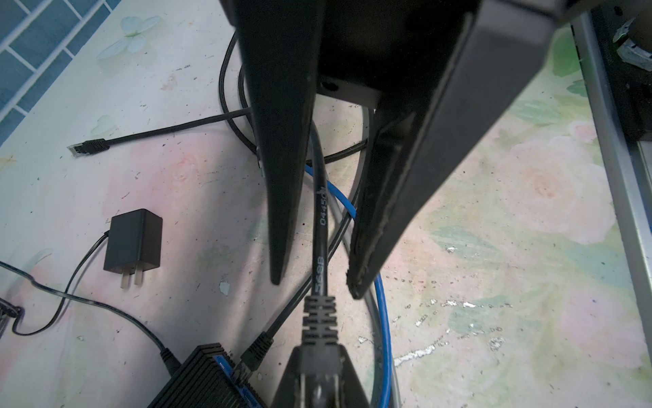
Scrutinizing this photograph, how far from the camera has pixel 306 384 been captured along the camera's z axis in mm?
66

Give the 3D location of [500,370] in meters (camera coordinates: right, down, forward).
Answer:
(0.126, 0.094, 0.156)

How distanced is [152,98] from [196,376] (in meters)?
0.340

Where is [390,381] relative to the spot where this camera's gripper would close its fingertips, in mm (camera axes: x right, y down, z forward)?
(51, 50, 60)

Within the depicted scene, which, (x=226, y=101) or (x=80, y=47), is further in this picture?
(x=80, y=47)

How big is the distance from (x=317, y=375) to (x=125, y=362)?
0.710 feet

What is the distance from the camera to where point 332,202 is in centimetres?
21.7

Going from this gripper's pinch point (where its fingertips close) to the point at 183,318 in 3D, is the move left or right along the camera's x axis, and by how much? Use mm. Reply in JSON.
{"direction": "left", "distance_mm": 115}

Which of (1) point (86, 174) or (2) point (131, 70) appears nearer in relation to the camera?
(1) point (86, 174)

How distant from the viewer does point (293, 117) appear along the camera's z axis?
0.176 feet

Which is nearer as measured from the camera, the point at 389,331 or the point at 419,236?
the point at 389,331

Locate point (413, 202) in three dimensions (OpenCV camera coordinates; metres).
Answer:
(0.026, -0.005, 0.062)

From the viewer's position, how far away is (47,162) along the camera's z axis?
11.80 inches

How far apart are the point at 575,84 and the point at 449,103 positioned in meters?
0.313

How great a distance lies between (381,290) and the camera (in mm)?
170

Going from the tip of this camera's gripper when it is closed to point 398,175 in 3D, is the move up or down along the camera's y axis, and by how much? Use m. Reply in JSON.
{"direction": "up", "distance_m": 0.062}

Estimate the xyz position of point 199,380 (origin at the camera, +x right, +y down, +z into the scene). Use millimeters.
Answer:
(-80, 99, 154)

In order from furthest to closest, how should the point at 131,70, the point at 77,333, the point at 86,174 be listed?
the point at 131,70, the point at 86,174, the point at 77,333

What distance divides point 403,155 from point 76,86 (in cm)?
52.4

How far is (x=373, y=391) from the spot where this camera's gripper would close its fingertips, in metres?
0.100

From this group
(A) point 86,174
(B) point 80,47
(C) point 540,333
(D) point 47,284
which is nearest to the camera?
(C) point 540,333

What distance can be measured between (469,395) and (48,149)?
1.746 feet

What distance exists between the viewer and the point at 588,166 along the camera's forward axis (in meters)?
0.199

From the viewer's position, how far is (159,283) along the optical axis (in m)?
0.215

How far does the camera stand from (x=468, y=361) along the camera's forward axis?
16.1cm

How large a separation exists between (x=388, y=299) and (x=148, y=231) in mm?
224

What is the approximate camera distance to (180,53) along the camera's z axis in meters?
0.346
